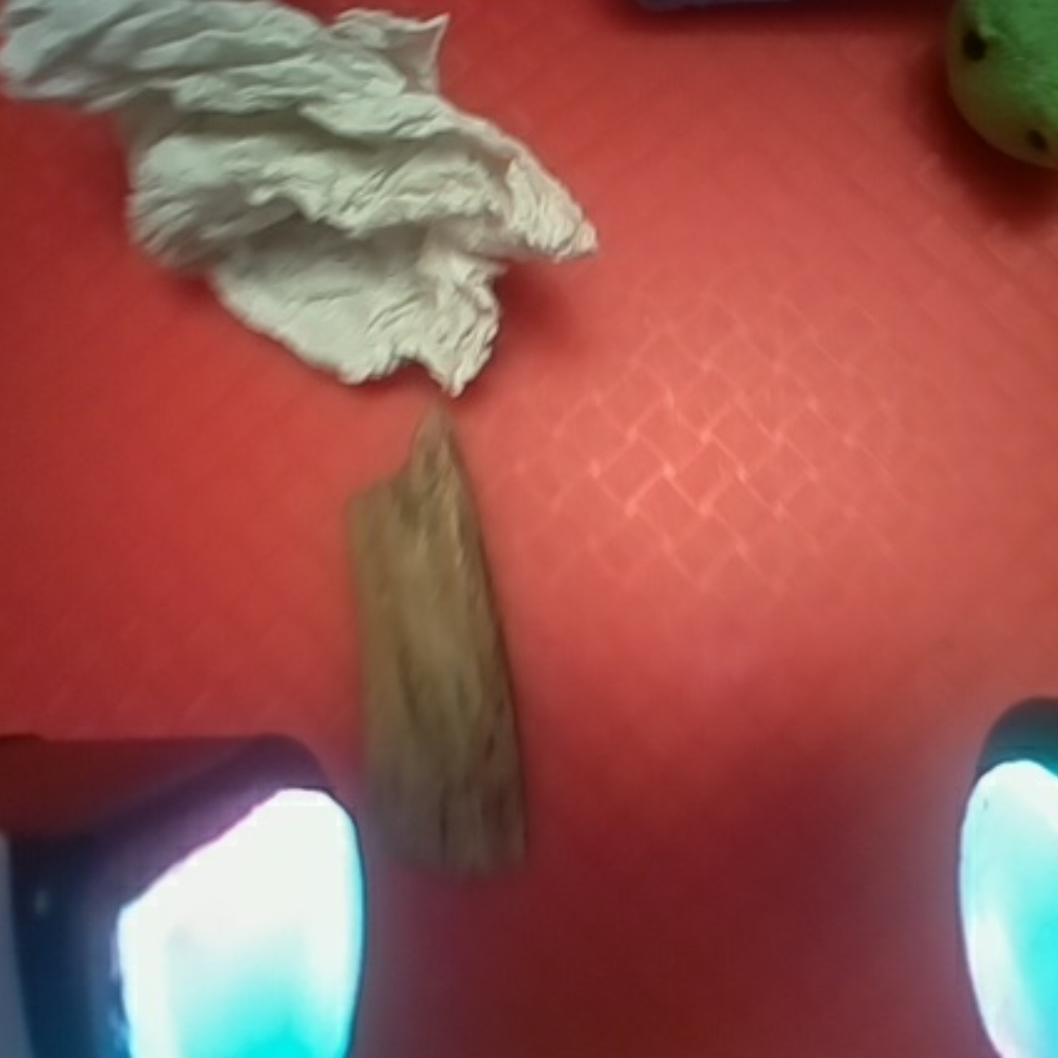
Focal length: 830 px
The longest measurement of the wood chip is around 65mm.
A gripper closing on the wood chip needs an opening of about 21mm.
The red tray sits 132mm from the camera.
